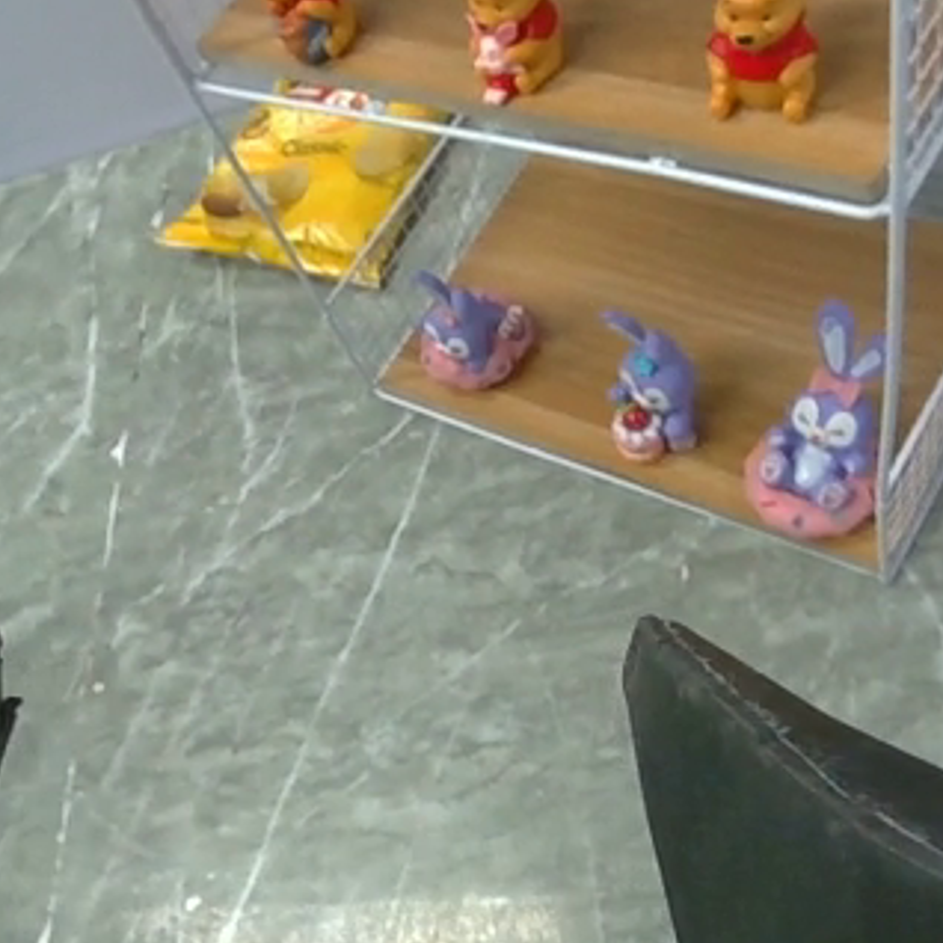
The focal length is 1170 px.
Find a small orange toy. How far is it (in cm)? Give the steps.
Position in the image: (763, 48)
Endpoints: (716, 31), (808, 31)
Size in pixels = 808 − 716 = 92 px
True size ≈ 2.7 cm
Distance = focal length × true size ÷ size in pixels = 1170 × 2.7 ÷ 92 = 34.3 cm
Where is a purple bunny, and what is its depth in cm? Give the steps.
Position in the image: (816, 455)
Endpoints: (801, 496), (864, 346)
Size in pixels = √((864 − 801)² + (496 − 346)²) = 163 px
True size ≈ 7.1 cm
Distance = focal length × true size ÷ size in pixels = 1170 × 7.1 ÷ 163 = 51.0 cm
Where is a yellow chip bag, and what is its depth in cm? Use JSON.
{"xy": [336, 173], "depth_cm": 75.1}
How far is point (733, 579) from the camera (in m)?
0.552
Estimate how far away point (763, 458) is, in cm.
53.9
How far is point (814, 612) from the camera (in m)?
0.531
